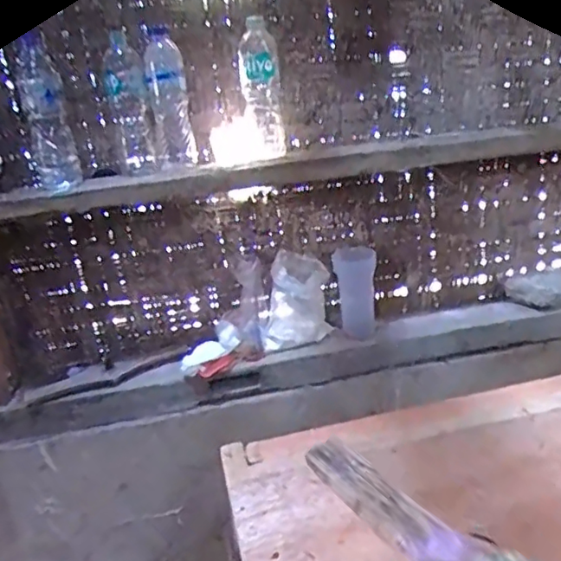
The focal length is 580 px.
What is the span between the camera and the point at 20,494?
3.496ft

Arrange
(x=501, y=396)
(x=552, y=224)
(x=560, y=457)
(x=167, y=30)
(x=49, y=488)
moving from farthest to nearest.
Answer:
1. (x=552, y=224)
2. (x=49, y=488)
3. (x=167, y=30)
4. (x=501, y=396)
5. (x=560, y=457)

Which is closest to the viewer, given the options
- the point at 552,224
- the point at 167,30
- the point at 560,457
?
the point at 560,457

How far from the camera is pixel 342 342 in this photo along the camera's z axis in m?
1.14

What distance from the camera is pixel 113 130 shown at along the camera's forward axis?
3.317 feet

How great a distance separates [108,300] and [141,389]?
19.1 cm

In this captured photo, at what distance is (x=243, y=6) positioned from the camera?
971mm

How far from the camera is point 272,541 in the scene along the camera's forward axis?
0.59 meters

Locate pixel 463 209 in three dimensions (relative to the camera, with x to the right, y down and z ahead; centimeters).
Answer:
(36.5, -14.2, 114.8)

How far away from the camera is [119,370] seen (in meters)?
1.07

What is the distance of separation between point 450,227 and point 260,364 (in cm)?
47.3

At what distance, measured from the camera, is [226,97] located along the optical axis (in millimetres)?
1026

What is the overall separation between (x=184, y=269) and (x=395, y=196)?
0.43 metres

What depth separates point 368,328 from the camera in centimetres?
115.2

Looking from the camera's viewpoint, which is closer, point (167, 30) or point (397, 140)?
point (167, 30)

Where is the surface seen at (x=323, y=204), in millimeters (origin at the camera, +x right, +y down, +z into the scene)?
(82, -145, 1102)

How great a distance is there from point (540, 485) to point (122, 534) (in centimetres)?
83.8

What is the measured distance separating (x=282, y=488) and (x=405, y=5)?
83.0 centimetres

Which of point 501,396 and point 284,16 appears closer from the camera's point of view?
point 501,396

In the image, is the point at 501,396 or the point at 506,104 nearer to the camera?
the point at 501,396

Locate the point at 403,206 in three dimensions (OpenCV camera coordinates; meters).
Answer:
(0.241, -0.145, 1.124)

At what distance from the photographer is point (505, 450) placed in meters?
0.67

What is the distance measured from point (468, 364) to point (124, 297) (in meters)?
0.69
